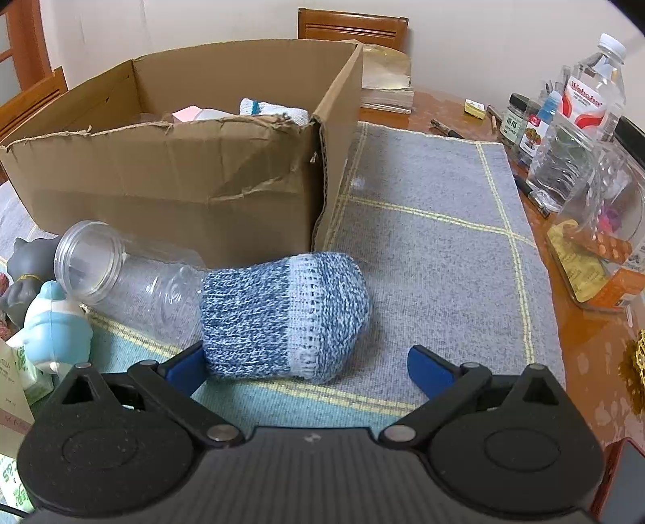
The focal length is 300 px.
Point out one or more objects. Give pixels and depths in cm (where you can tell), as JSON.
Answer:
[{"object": "white rolled cloth", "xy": [274, 110]}, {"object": "blue knitted roll", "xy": [284, 317], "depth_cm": 12.1}, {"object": "clear plastic jar", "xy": [120, 276]}, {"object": "cardboard box", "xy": [169, 177], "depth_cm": 11.5}]

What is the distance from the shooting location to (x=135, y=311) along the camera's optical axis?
160 mm

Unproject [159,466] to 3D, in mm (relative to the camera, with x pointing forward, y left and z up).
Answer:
(42, 28, -35)

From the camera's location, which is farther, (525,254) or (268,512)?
(525,254)

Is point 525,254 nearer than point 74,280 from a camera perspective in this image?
No

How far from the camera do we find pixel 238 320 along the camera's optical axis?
0.122 m

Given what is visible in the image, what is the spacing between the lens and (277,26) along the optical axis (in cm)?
83.0

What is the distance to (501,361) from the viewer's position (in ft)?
0.481

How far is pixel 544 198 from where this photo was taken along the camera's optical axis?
25.0cm

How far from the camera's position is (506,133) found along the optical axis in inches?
12.97

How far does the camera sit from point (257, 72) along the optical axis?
0.257m

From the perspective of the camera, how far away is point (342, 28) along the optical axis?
759mm

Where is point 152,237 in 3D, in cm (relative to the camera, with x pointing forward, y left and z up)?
(15.8, 9.4, 2.3)

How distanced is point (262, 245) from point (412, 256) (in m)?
0.104

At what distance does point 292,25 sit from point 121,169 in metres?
1.127

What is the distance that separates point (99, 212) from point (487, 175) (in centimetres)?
34.5

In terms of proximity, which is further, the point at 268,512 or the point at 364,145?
the point at 364,145

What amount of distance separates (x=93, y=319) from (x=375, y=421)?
0.180m
